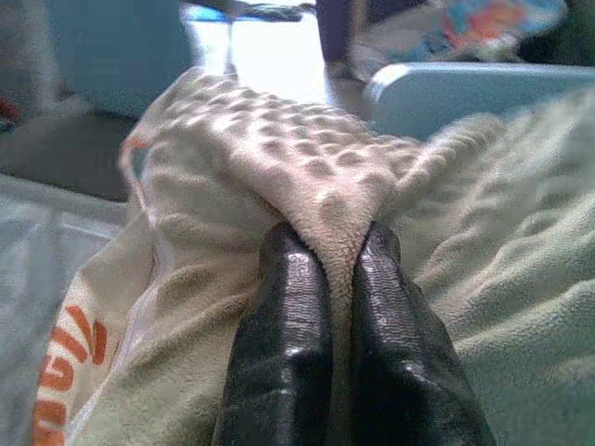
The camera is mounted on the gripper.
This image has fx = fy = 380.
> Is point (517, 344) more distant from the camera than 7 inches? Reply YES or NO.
NO.
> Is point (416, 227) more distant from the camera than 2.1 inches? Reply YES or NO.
YES.
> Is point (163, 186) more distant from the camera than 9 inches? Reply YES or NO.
NO.
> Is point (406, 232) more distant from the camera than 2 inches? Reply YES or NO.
YES.
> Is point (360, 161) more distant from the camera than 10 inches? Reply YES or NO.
NO.
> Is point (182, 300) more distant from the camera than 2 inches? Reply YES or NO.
YES.
